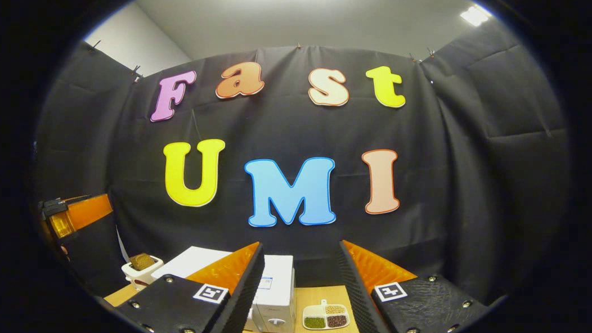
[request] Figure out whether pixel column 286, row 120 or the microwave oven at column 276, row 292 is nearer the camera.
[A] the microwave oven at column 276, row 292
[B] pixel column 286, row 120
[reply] [A]
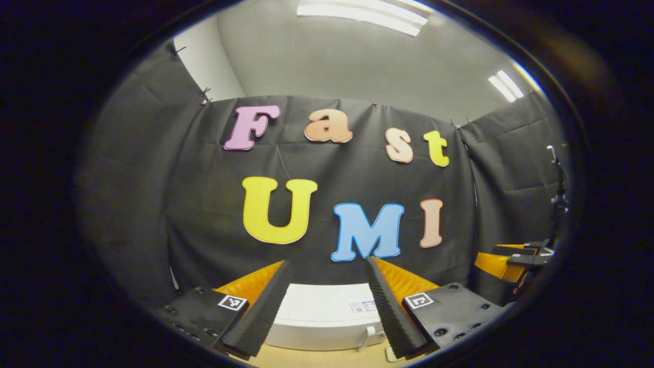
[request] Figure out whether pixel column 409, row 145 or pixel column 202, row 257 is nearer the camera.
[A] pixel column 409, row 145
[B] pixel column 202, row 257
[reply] [B]
